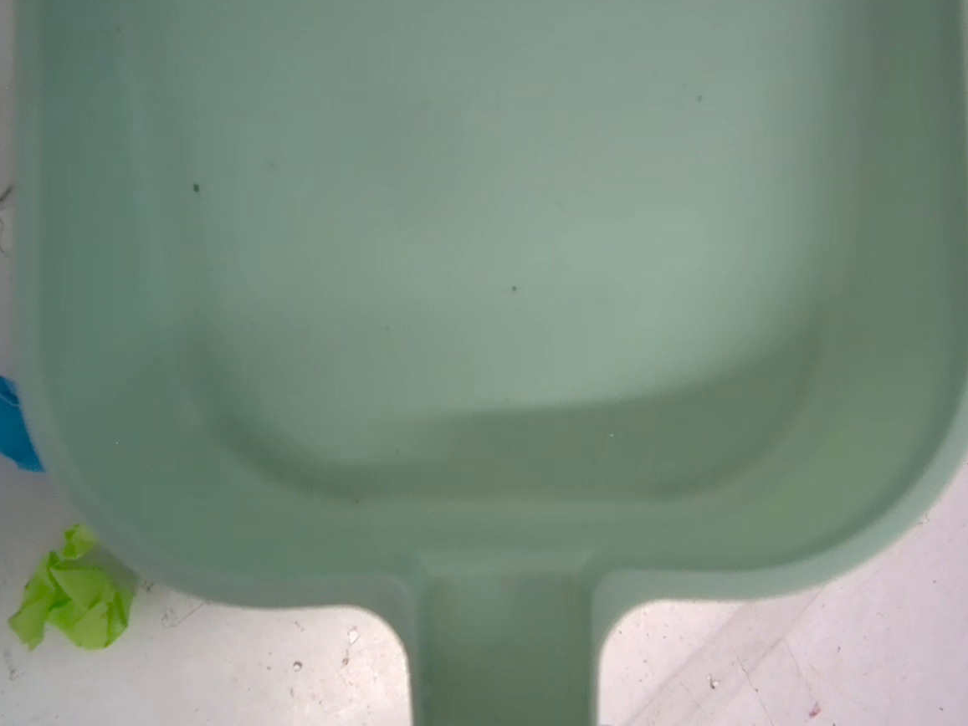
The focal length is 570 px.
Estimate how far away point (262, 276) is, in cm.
10.4
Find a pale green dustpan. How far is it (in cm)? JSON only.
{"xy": [508, 293], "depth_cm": 10.4}
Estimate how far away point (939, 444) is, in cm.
7.7
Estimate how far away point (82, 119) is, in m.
0.09
